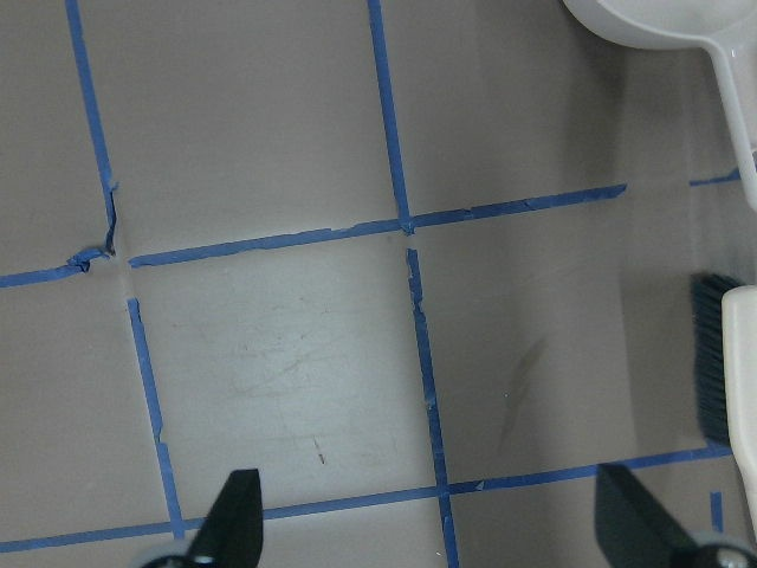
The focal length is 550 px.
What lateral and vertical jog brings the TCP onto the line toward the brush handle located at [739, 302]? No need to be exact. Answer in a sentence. Relative to where the gripper currently aims, the brush handle located at [739, 302] lies 25 cm right and 2 cm up.
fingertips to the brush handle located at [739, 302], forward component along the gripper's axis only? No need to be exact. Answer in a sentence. Moving straight along its axis, the tool tip reaches the level of the brush handle located at [739, 302] after 26 cm.
